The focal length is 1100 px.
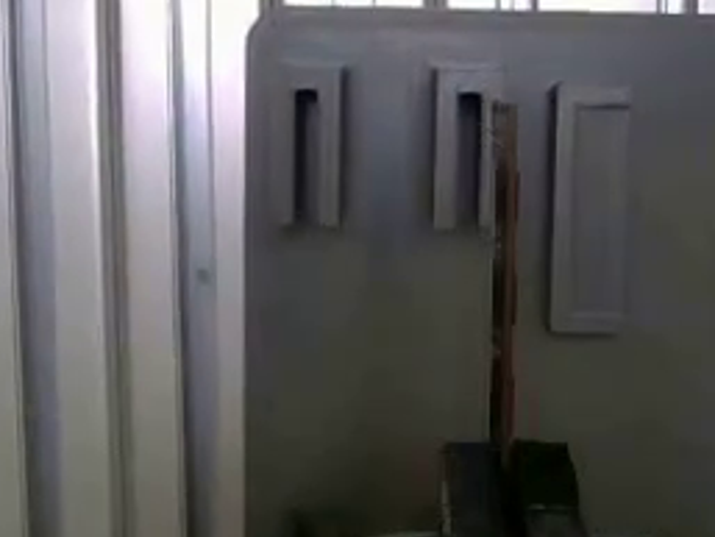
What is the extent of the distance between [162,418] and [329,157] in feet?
0.276

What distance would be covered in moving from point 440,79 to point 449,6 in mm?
29

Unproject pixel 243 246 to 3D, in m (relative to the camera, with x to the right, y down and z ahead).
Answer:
(-0.027, -0.006, 0.267)

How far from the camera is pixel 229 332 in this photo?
10.89 inches

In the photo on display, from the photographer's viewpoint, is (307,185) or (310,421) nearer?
(307,185)

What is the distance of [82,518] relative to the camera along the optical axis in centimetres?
28.6

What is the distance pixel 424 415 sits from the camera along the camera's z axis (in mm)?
271

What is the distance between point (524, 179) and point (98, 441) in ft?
0.409

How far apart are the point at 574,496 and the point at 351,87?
13.2 centimetres

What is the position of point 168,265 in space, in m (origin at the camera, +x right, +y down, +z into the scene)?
(-0.046, -0.001, 0.275)

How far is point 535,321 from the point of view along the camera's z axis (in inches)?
10.47

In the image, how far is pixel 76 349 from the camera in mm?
279

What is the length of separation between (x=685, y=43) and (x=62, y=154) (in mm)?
153

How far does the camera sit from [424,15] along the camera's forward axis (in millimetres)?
255

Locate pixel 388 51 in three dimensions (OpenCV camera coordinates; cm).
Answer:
(0.7, -5.1, 25.5)

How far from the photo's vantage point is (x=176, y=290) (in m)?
0.275

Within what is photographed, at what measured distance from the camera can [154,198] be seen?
10.74 inches

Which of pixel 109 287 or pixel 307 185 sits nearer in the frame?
pixel 307 185

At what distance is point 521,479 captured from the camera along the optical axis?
0.516 ft

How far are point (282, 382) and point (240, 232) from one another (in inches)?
1.49
